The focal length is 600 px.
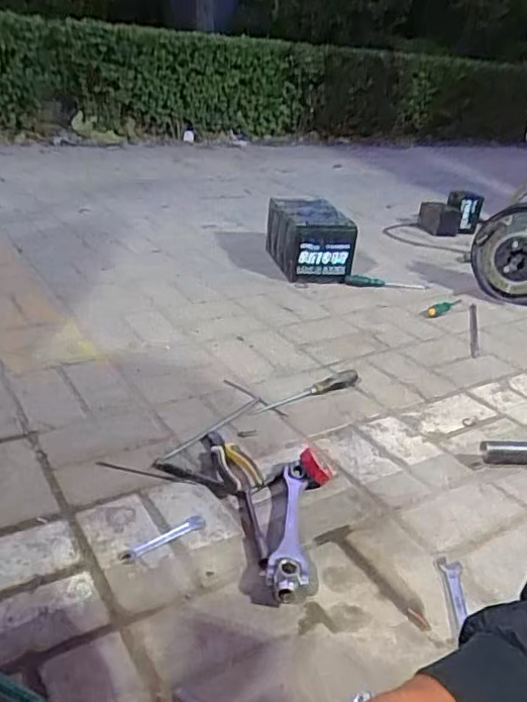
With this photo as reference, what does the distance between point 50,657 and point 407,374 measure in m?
0.827

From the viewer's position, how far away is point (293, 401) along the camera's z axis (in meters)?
1.066

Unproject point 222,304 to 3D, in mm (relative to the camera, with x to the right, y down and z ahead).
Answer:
(-98, -111, 1434)

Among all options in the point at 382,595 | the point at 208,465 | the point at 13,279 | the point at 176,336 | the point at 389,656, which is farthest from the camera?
the point at 13,279

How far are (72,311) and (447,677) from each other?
1135 mm

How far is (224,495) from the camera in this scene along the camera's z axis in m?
0.826

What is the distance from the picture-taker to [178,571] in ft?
2.295

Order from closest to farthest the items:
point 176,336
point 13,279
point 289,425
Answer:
point 289,425, point 176,336, point 13,279

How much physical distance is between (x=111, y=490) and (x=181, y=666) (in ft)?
0.938

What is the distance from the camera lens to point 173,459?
0.888 metres

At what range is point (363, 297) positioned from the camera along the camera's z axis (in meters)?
1.549

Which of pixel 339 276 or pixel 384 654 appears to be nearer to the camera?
pixel 384 654

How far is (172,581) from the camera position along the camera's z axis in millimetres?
688

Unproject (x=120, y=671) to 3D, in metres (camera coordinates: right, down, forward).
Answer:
(-0.140, 0.314, 0.578)

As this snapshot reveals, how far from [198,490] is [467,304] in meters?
0.990

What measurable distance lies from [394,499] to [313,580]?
7.85 inches

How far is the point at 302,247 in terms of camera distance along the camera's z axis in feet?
5.106

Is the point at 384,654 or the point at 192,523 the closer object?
the point at 384,654

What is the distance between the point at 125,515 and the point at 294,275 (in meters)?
0.965

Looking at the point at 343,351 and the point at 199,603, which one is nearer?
the point at 199,603

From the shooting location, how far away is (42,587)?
0.665 metres

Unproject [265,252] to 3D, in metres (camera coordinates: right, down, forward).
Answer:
(0.004, -0.299, 1.809)

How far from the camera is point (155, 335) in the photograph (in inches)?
48.96
